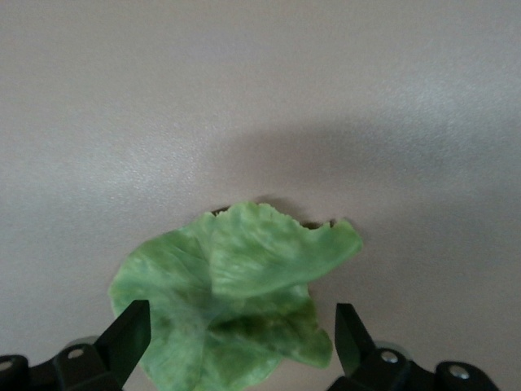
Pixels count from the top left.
alignment move for the lettuce @ x=232, y=297? Tell me briefly. 0.4 cm left and 1.7 cm up.
